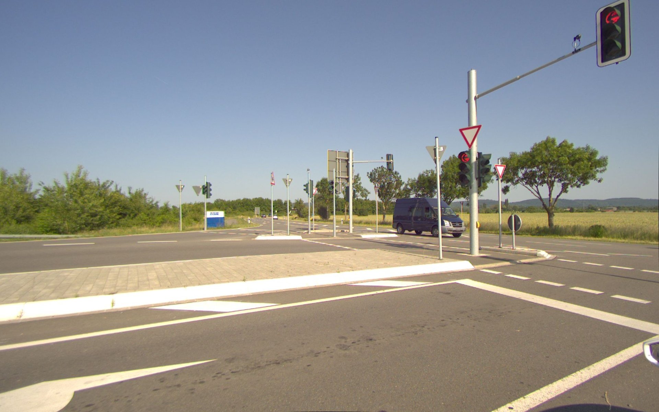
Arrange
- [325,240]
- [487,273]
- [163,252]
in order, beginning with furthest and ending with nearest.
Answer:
[325,240] → [163,252] → [487,273]

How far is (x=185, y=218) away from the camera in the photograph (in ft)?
142

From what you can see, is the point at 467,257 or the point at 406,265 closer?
the point at 406,265

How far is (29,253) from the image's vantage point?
969 centimetres

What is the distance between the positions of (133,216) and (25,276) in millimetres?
32124

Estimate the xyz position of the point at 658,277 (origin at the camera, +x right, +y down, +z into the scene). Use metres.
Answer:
(7.23, 1.48, 7.49)

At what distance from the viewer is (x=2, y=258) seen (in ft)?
28.4

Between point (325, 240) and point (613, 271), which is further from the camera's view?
point (325, 240)

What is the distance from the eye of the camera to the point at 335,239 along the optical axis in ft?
55.3

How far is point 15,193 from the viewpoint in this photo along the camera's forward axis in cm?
2657

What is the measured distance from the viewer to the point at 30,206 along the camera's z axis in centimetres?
2749

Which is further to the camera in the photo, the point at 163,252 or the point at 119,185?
the point at 119,185

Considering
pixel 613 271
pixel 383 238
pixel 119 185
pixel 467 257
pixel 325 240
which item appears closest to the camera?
pixel 613 271

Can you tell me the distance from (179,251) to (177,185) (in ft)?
39.8

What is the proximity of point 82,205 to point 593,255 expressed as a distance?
3316 centimetres

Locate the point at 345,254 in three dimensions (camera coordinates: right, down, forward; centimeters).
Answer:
(39, 126, 975)

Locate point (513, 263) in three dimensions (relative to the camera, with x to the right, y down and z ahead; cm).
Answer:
(490, 143, 913)

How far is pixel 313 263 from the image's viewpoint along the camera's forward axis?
7.78 m

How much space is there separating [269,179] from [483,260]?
459 inches

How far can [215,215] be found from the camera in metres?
29.3

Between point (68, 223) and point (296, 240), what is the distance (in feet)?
72.0

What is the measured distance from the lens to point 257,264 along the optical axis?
7757 millimetres

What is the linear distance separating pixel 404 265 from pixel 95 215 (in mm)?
29417
